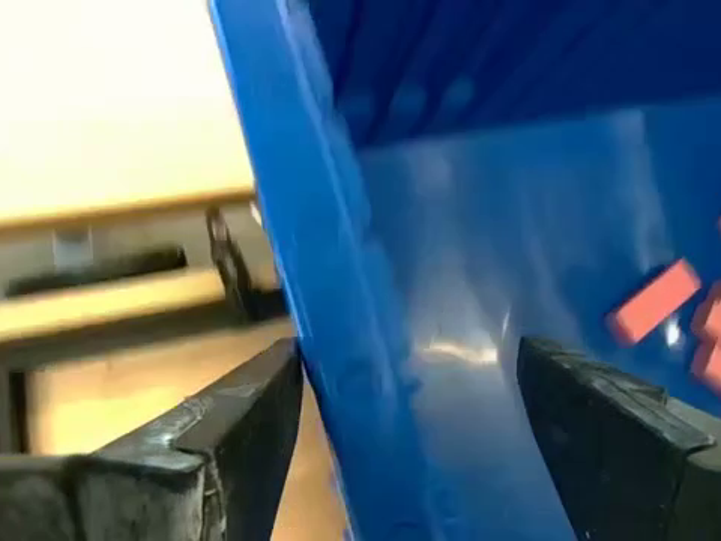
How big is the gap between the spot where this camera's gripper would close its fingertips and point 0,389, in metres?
0.23

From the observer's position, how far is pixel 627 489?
0.224 feet

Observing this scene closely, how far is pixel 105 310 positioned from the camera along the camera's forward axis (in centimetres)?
25.7

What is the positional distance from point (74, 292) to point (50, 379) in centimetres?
4.6

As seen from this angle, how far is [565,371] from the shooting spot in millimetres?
85

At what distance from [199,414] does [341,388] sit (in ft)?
0.10

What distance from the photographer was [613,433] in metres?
0.07

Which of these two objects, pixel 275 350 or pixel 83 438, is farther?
pixel 83 438

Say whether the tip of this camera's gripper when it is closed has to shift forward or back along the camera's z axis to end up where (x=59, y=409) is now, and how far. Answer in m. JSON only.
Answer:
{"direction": "forward", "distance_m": 0.142}

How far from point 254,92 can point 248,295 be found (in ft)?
0.62

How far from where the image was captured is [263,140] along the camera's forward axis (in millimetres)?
98

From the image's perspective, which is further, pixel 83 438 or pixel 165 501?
pixel 83 438

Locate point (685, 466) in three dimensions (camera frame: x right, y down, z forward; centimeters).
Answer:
(3.9, 2.4, 5.7)

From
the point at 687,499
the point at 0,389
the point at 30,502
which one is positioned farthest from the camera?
the point at 0,389

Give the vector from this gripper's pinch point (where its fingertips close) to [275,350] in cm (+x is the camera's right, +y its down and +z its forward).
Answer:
(-3.0, -0.4, -1.3)

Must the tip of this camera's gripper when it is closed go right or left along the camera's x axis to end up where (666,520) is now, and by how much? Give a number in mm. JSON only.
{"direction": "right", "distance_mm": 26}

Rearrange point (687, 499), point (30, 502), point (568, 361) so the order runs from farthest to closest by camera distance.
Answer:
point (568, 361) → point (687, 499) → point (30, 502)

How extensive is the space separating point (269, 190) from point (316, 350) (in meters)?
0.03

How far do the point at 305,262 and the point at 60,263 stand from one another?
23.2 centimetres

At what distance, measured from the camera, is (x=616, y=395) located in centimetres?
7.4

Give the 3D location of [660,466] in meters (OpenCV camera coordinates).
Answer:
(0.039, 0.026, 0.062)

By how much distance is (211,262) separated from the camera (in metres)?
0.28

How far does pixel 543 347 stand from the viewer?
0.10 meters

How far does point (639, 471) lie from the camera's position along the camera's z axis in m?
0.07

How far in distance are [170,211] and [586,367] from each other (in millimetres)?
231

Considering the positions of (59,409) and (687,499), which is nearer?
(687,499)

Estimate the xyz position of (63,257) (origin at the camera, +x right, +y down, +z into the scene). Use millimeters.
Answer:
(-163, -7, 270)
